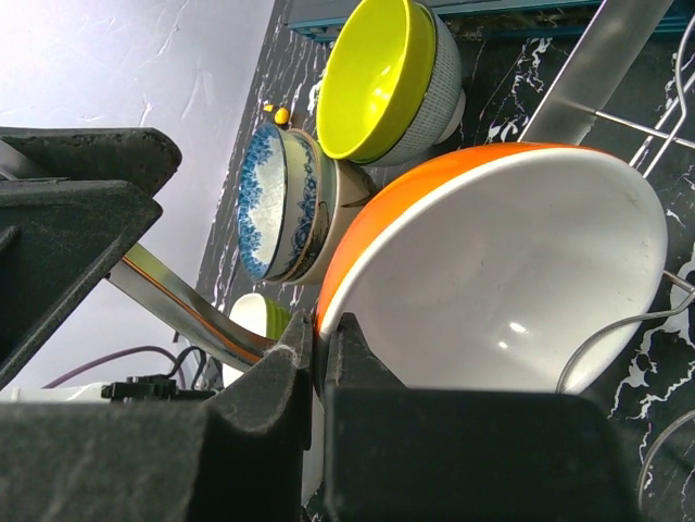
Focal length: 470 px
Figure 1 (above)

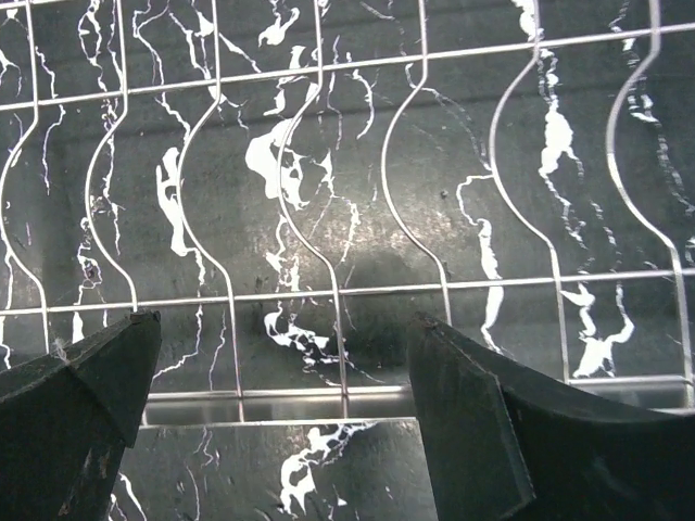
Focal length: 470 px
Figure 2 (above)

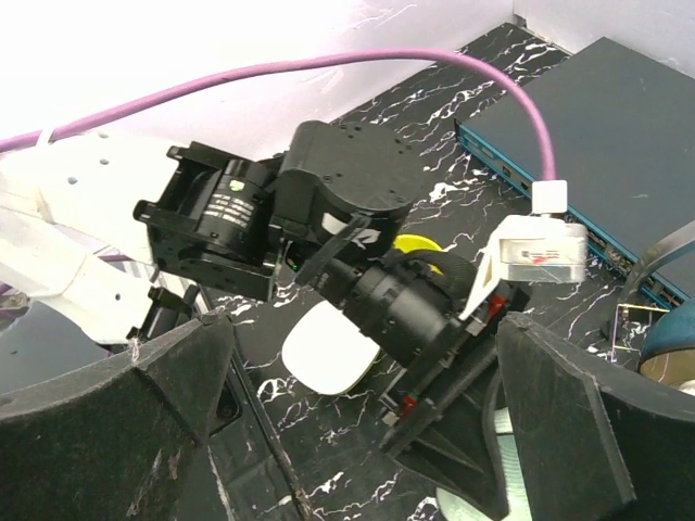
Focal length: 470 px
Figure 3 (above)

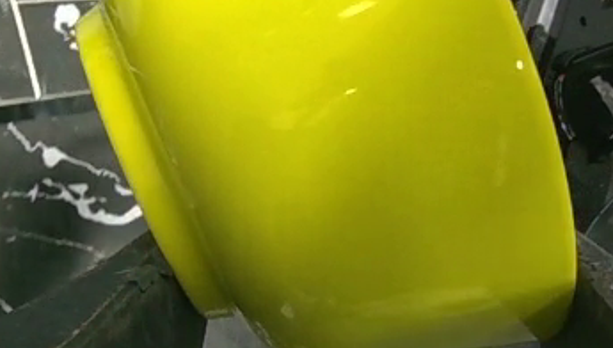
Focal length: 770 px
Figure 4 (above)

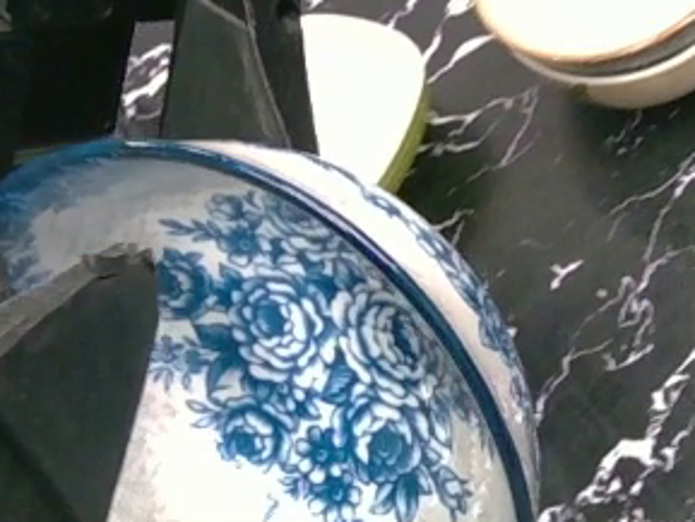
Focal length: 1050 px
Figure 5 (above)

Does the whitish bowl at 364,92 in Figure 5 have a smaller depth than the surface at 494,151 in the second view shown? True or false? False.
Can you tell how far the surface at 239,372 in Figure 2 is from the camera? 218 mm.
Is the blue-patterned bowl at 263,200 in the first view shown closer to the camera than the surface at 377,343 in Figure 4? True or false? False.
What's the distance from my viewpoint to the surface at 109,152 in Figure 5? 191 mm.
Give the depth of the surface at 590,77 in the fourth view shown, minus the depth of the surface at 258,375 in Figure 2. 183 mm.
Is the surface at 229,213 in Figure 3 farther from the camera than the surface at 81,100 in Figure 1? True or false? False.
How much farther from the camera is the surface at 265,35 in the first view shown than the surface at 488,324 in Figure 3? 491 mm.
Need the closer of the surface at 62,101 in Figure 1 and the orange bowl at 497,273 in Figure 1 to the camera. The orange bowl at 497,273 in Figure 1.
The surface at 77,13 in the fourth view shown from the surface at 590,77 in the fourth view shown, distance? 261 mm.
